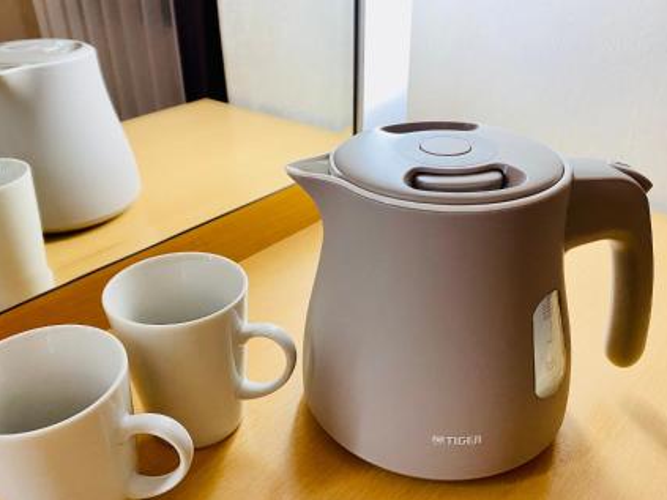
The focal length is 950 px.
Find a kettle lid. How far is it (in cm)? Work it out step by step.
Position in the image: (447, 163)
Edges: (330, 158), (563, 169)
Size in pixels = sqrt((563 - 330)^2 + (169 - 158)^2) = 233 px
True size ≈ 11.5 cm
Distance = focal length * true size / size in pixels = 950 * 11.5 / 233 = 46.9 cm
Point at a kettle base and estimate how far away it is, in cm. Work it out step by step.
Position in the image: (434, 470)
Edges: (320, 426), (547, 448)
Size in pixels = sqrt((547 - 320)^2 + (448 - 426)^2) = 228 px
True size ≈ 12.0 cm
Distance = focal length * true size / size in pixels = 950 * 12.0 / 228 = 50.0 cm
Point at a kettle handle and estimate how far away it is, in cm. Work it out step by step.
Position in the image: (629, 240)
Edges: (599, 161), (637, 358)
Size in pixels = sqrt((637 - 599)^2 + (358 - 161)^2) = 201 px
True size ≈ 10.5 cm
Distance = focal length * true size / size in pixels = 950 * 10.5 / 201 = 49.6 cm
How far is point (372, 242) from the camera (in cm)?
45.9
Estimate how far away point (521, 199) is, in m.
0.440
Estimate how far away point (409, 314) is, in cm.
46.1
